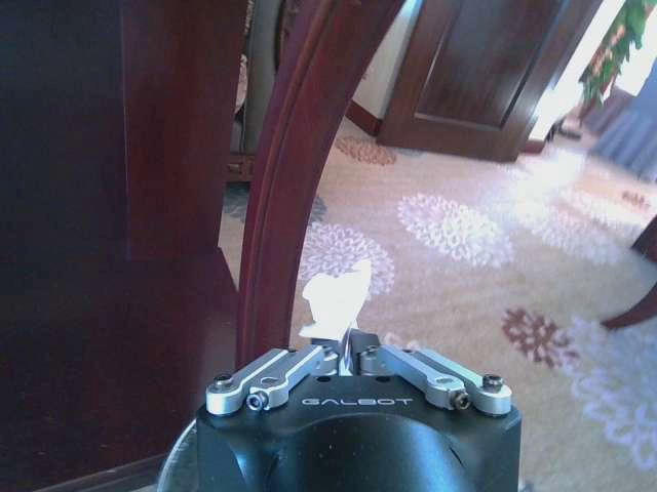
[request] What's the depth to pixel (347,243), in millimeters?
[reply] 1200 millimeters
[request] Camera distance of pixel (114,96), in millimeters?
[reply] 622 millimeters
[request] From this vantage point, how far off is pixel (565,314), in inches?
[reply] 46.8 inches
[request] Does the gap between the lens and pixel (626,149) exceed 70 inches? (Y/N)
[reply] Y
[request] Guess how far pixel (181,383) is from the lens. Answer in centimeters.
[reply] 63.2 centimeters
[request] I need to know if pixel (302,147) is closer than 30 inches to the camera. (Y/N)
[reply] Y
